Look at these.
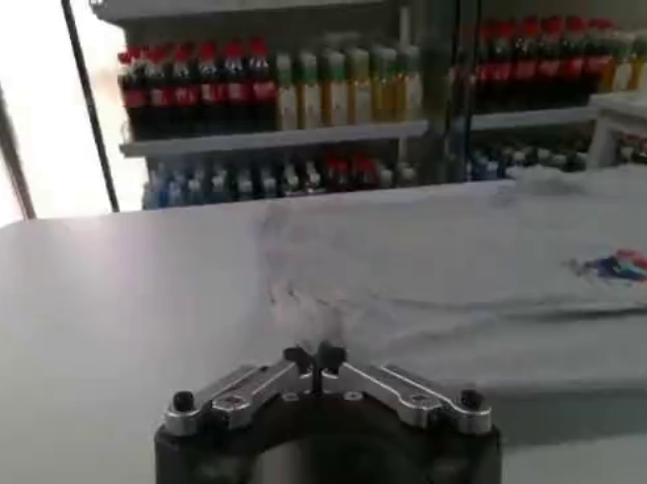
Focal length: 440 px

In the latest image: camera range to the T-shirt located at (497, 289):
326 mm
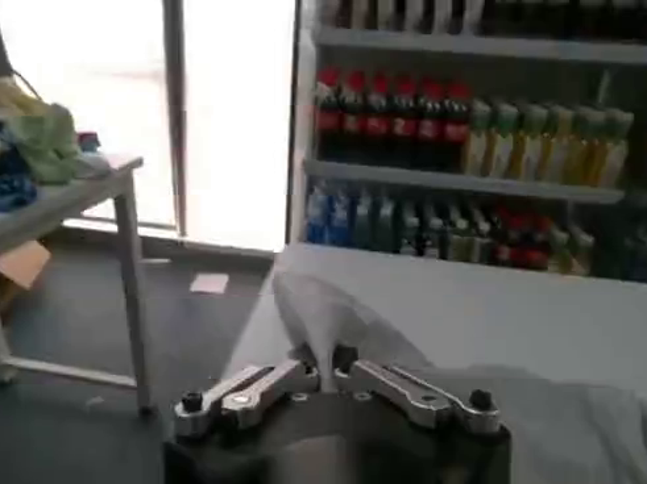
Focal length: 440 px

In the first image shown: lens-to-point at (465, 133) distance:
1206 mm
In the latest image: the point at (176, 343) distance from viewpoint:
1560 mm
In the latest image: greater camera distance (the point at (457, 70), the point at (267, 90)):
the point at (267, 90)
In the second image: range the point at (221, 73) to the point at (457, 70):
964 mm
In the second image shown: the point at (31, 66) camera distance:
1915 mm
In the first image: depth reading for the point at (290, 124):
1244 mm
